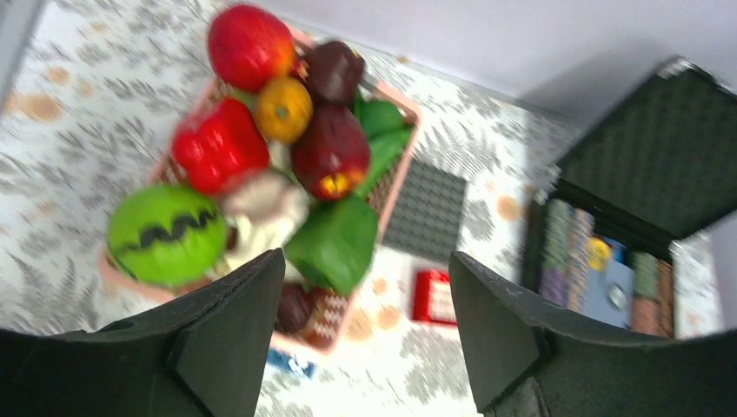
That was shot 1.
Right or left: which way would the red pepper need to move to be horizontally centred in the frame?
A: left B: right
B
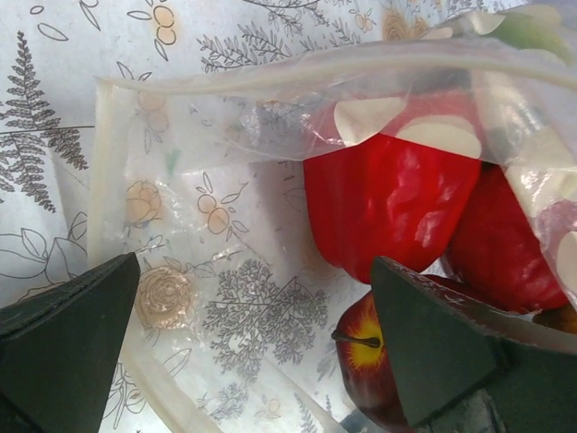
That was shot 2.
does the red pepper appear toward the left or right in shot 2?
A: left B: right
B
